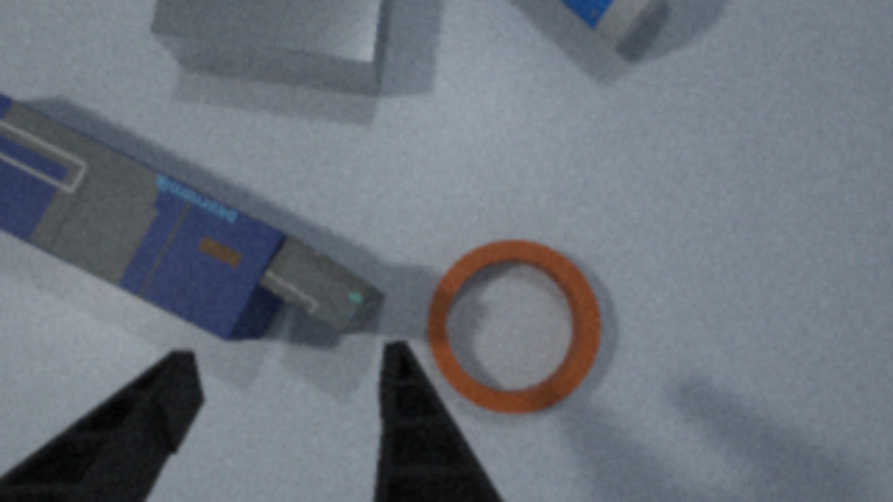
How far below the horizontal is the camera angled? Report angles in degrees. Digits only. 83
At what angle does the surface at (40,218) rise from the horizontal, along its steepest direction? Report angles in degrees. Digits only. 0
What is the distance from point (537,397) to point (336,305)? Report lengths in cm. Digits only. 13.5
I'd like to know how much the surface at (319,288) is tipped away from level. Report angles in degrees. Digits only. 0
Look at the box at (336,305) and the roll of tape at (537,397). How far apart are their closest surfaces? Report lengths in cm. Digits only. 2.7
